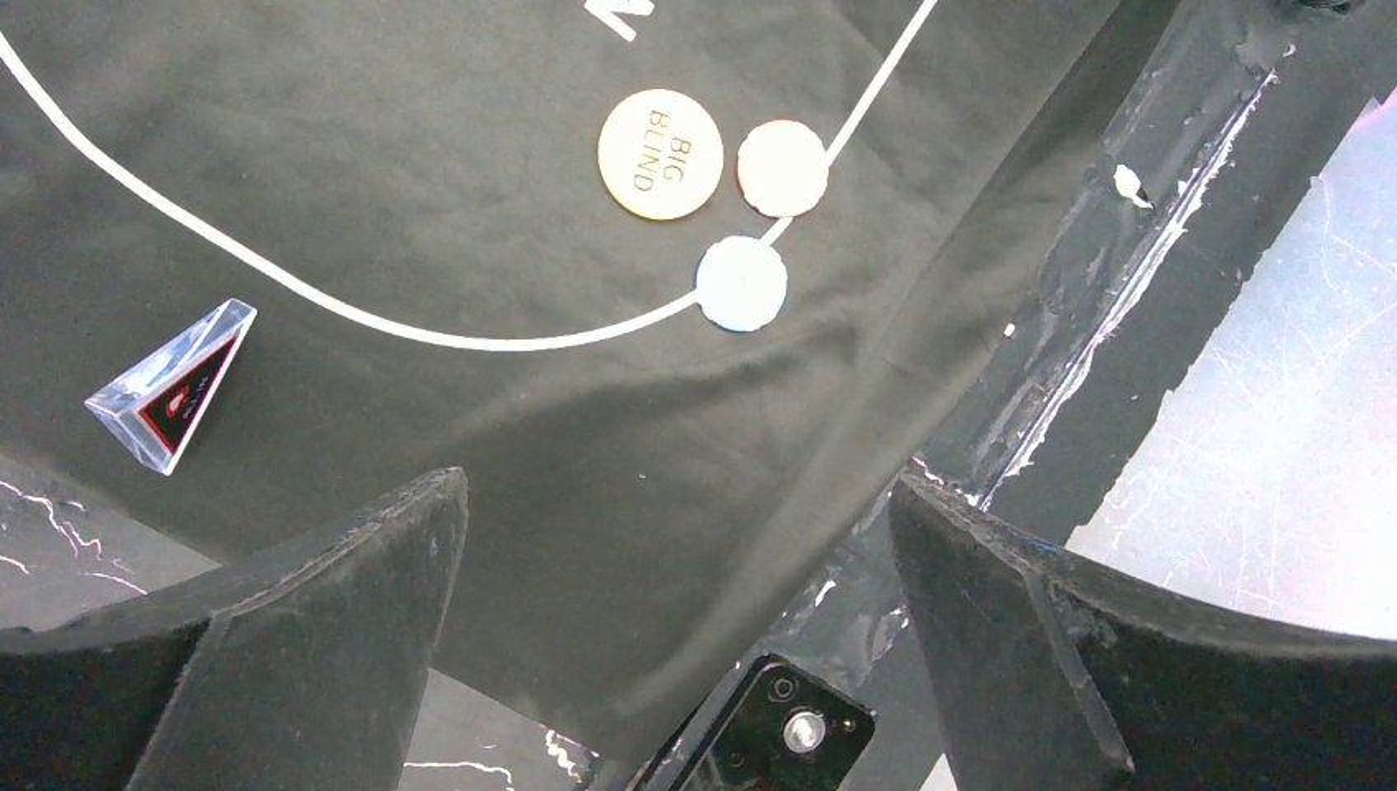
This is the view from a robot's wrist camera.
(1) need width of the white poker chip at <783, 160>
In metres, please. Reply in plain English.
Solution: roughly 0.039 m
(2) Jaw opening for the yellow button at <661, 140>, in metres? Reply in plain English.
Solution: roughly 0.051 m
(3) Distance of the yellow button at <661, 140> from the lens, in metres? Reply in plain English.
Solution: Estimated at 0.287 m.
